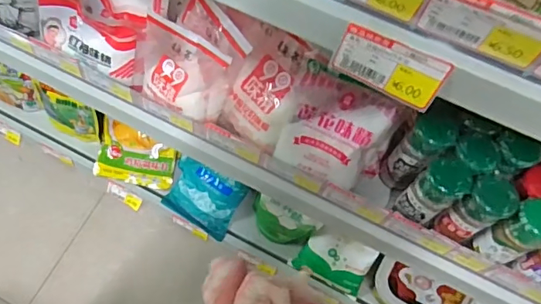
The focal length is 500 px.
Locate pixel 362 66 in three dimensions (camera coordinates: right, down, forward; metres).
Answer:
(0.060, -0.057, 0.358)

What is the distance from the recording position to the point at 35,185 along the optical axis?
978 mm

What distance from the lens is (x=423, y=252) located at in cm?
58.2

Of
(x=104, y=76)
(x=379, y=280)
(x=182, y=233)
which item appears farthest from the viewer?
(x=182, y=233)

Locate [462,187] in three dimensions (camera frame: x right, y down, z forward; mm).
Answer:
(170, 34, 488)

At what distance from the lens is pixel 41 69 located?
1.997 ft

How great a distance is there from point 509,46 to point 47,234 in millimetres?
885

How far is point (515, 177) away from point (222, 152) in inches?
11.74

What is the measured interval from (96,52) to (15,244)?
56.2 centimetres

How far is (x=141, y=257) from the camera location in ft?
2.957

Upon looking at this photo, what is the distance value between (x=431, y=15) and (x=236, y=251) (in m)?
0.589

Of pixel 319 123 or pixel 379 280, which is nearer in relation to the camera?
pixel 319 123

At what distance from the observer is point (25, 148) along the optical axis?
94.9 cm

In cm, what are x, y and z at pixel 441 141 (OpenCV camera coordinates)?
(16.0, -0.8, 51.7)

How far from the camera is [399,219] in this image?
54.7 cm

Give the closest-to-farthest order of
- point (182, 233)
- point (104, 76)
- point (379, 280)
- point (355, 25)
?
1. point (355, 25)
2. point (104, 76)
3. point (379, 280)
4. point (182, 233)

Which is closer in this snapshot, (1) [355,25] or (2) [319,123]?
(1) [355,25]

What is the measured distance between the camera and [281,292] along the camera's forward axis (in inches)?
14.01

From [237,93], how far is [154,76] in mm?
94

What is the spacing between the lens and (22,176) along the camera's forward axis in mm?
977

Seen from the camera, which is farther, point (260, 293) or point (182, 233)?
point (182, 233)

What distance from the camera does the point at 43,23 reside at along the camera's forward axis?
1.903ft

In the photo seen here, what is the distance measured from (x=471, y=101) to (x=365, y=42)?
0.078 m
